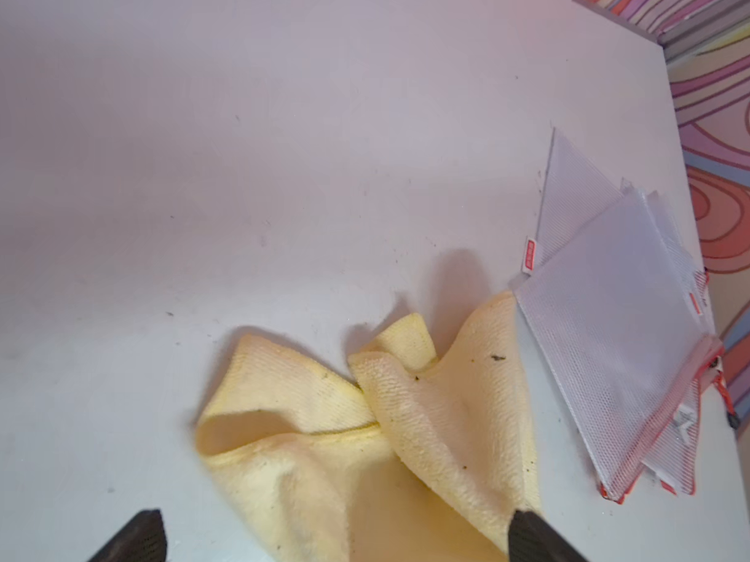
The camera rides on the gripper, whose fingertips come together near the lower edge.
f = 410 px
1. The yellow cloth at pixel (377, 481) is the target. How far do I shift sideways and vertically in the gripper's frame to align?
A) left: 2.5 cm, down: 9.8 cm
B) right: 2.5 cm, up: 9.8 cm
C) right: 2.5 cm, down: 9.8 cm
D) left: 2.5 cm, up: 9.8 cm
C)
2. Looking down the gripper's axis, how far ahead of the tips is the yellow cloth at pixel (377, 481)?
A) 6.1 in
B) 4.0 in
B)
